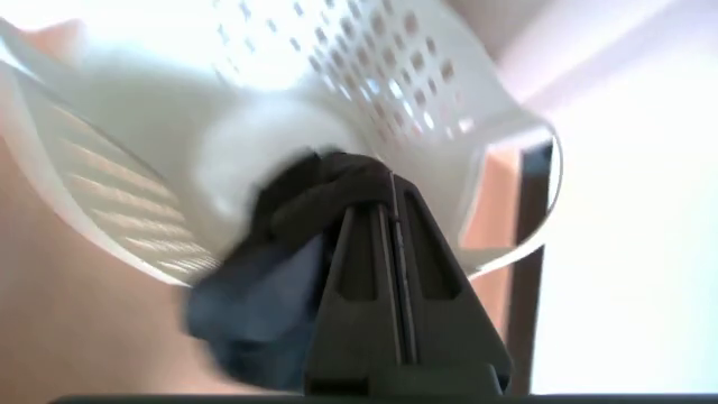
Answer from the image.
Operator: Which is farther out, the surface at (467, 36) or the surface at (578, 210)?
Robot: surface at (578, 210)
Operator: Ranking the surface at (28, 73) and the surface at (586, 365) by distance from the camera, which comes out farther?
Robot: surface at (586, 365)
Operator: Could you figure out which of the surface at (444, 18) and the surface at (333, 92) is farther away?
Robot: surface at (333, 92)
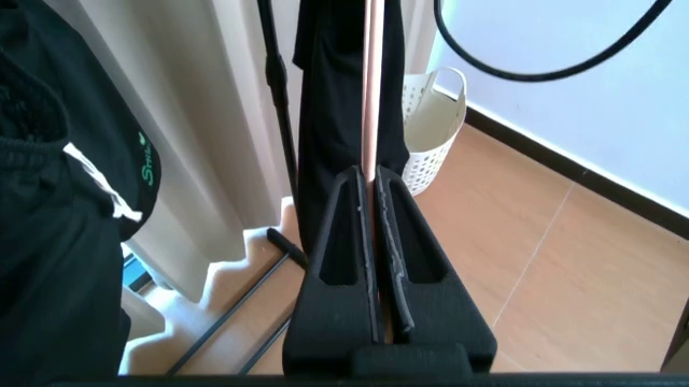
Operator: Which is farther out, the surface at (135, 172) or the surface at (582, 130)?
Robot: surface at (582, 130)
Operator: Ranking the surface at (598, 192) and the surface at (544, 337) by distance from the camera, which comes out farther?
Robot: surface at (598, 192)
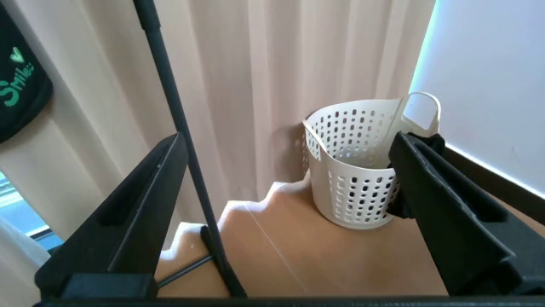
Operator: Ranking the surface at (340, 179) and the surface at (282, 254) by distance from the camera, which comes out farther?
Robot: surface at (282, 254)
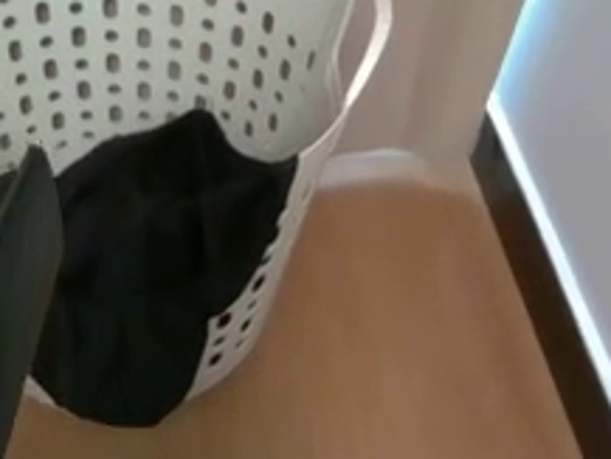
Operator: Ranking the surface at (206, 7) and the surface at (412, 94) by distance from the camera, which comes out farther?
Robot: surface at (412, 94)
